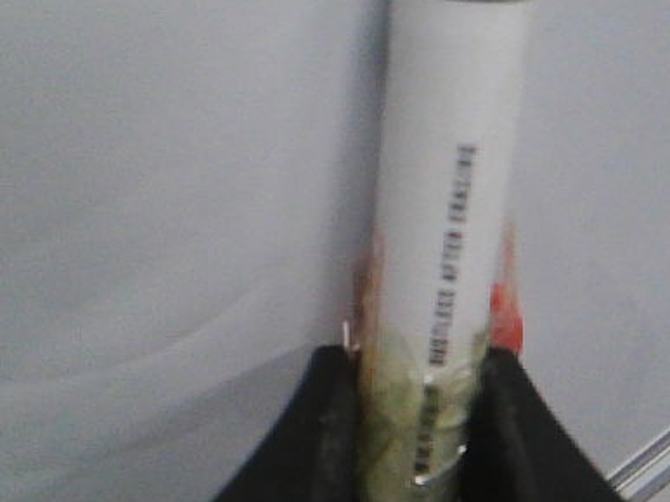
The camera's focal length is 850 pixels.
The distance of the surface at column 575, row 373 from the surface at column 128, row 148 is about 10.7 cm.
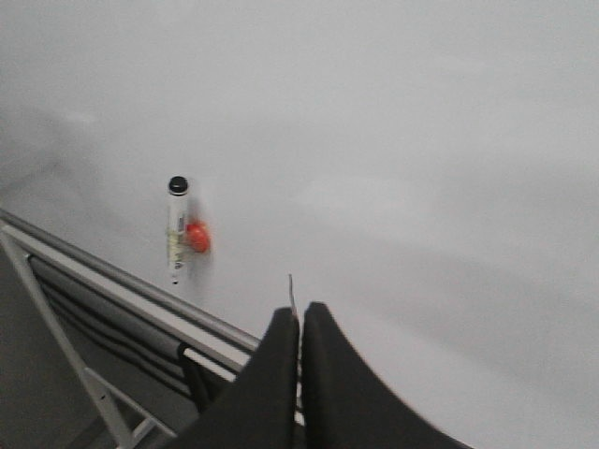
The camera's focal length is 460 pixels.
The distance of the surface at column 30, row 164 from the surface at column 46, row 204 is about 6.2 cm.
